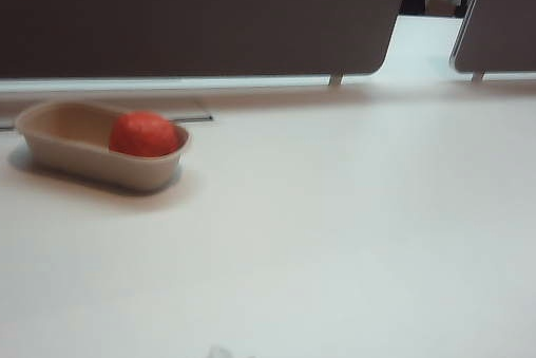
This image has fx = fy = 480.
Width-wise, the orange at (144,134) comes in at 2.8 inches.
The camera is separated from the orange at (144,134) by 19.5 inches.
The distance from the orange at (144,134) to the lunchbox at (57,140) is 3.4 inches.
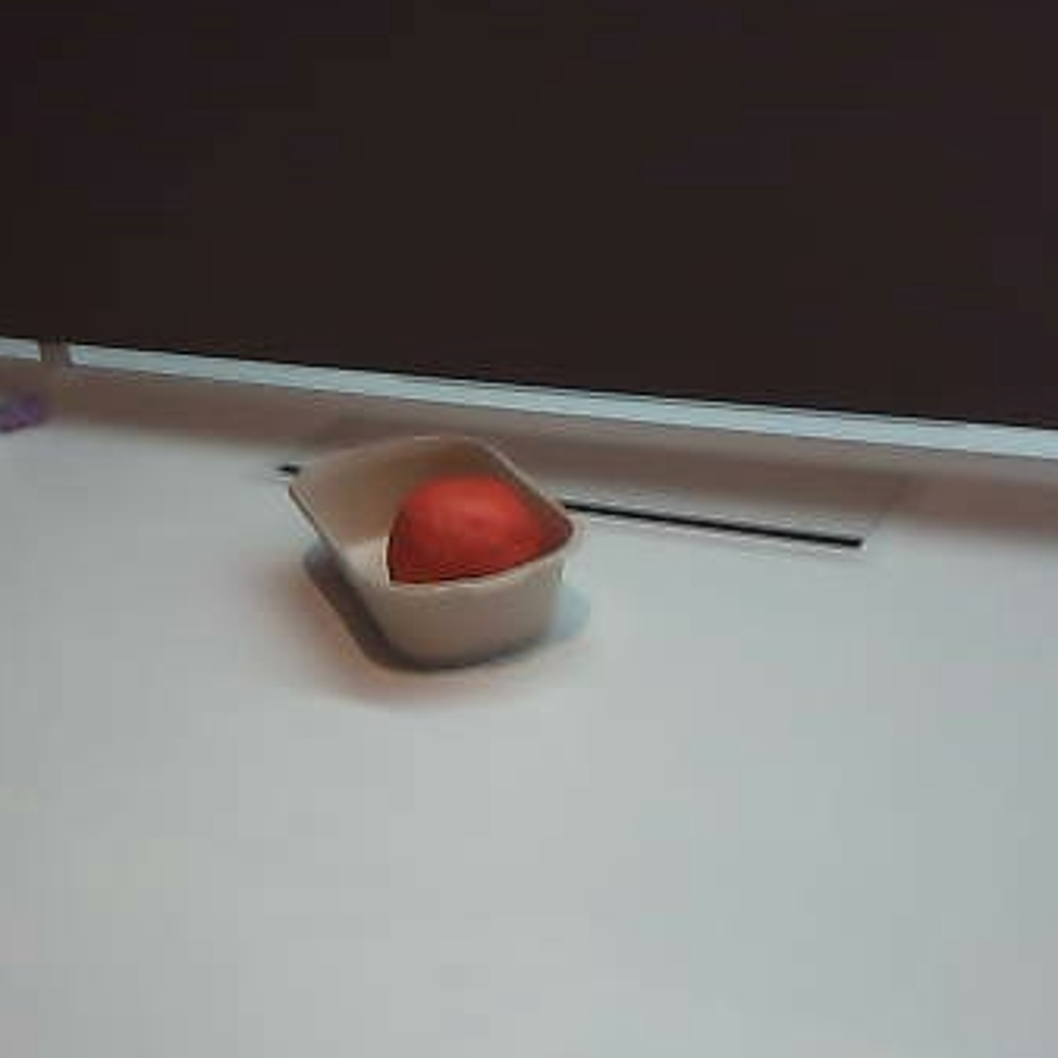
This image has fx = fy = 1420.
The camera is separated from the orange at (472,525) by 25.2 inches.
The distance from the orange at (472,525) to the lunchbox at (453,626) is 1.8 inches.
